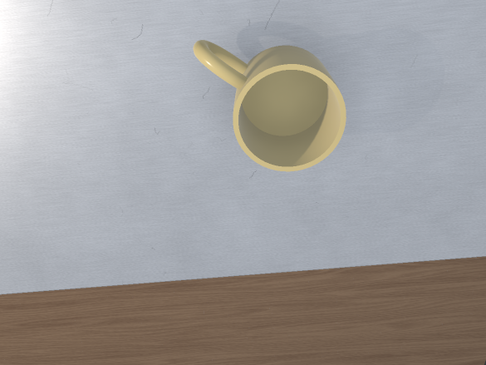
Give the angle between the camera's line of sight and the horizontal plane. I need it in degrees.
63°
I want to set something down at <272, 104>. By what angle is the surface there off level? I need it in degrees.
0°
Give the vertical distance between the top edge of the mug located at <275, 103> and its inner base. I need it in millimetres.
53mm
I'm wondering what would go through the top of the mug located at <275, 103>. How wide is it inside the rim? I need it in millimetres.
67mm
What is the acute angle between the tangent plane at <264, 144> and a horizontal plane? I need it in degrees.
88°
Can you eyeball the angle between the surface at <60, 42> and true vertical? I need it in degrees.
90°
